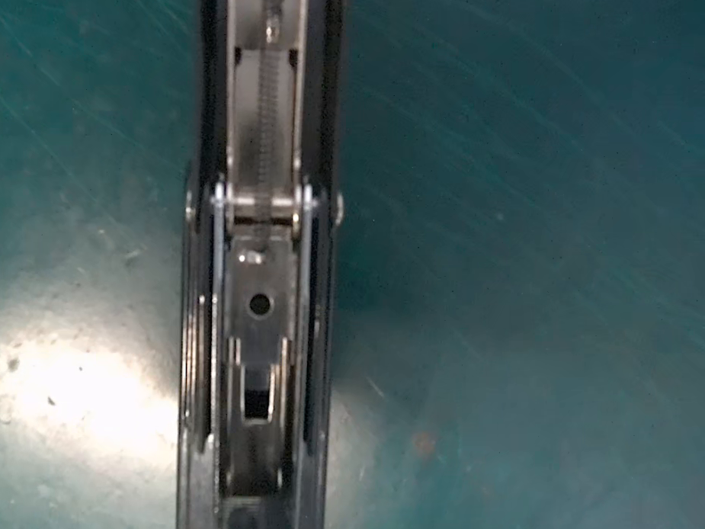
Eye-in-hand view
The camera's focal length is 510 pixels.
1. How far away does the surface at (291, 19) sit from the point where this was shot in metres? Use a full sentence.
The surface at (291, 19) is at a depth of 0.086 metres.
2. the depth at the surface at (429, 145) in metres? Use a full sentence.
The camera is separated from the surface at (429, 145) by 0.111 metres.
3. Is the distance from the camera to the surface at (158, 307) smaller than the distance from the camera to the surface at (636, 368)?
Yep.
4. Please give distance of the surface at (575, 74) from the surface at (636, 368). Measure in metres. Use a full sentence.
A string stretched from the surface at (575, 74) to the surface at (636, 368) would measure 0.064 metres.
5. The surface at (132, 253) closer than 0.04 metres to the lens?
Nope.
6. What's the camera depth reading for the surface at (560, 255) in metres? Use a full sentence.
The camera is separated from the surface at (560, 255) by 0.122 metres.
7. Length of the straight line joining the surface at (560, 255) and the surface at (291, 19) in metres? Use a full sentence.
The distance from the surface at (560, 255) to the surface at (291, 19) is 0.075 metres.
8. What's the distance from my viewpoint to the surface at (575, 74) in metres? Use a full sentence.
The surface at (575, 74) sits 0.113 metres from the camera.
